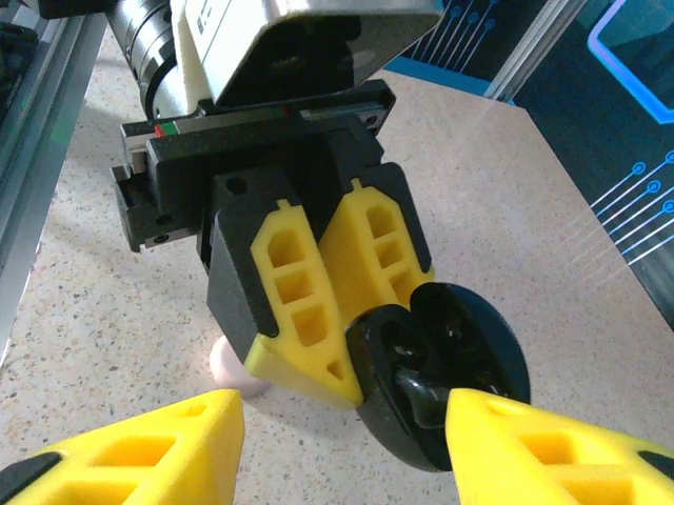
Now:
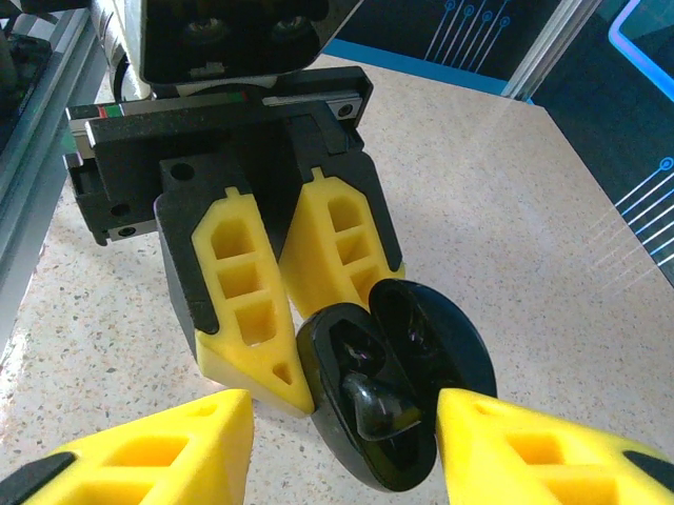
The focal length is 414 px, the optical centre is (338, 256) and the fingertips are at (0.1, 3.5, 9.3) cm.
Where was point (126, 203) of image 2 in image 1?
[171, 213]
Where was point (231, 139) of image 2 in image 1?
[273, 152]
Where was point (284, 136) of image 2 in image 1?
[324, 149]
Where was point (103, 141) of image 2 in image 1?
[166, 159]
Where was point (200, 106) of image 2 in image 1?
[247, 123]
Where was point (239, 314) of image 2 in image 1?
[295, 317]
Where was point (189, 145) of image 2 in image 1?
[233, 158]
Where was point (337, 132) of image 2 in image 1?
[372, 144]
